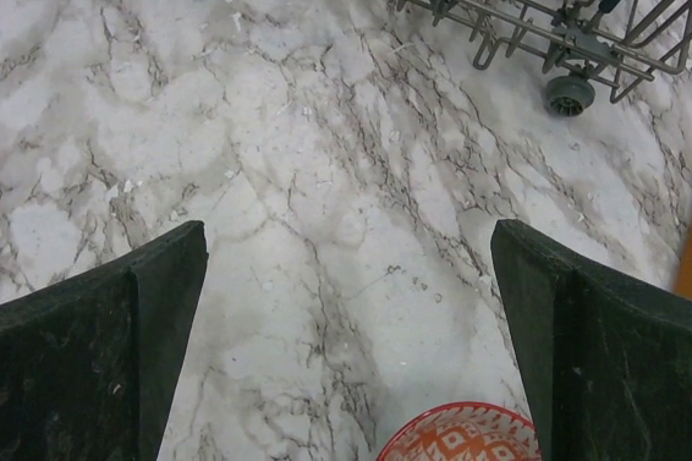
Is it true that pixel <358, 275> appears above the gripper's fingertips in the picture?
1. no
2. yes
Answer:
1
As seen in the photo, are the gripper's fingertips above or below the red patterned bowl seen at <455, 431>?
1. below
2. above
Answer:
2
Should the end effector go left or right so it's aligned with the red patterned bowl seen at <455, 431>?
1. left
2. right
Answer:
2
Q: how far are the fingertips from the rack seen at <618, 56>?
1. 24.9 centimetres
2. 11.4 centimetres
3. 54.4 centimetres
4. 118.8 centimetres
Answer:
1
